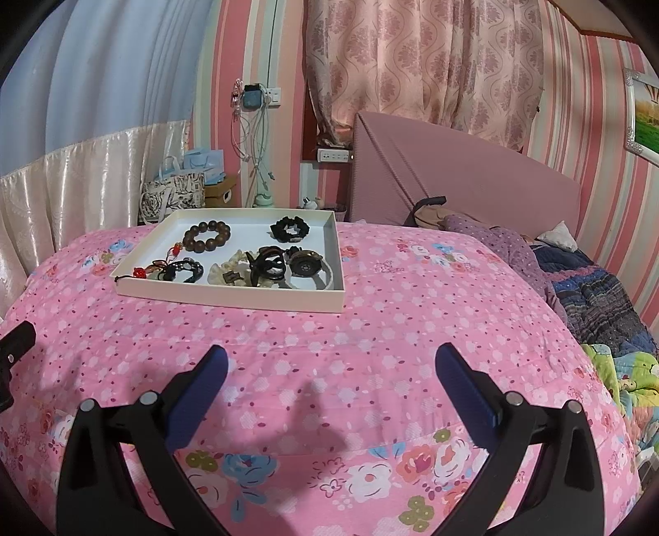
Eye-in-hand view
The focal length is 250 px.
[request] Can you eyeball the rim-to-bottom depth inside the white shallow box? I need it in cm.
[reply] 2.9 centimetres.
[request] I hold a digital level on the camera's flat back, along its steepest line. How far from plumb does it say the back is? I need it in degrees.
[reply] 33 degrees.
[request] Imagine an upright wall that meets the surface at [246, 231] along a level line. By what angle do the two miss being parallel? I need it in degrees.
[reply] 86 degrees.
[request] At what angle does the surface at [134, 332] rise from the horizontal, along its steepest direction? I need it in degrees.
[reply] 0 degrees.
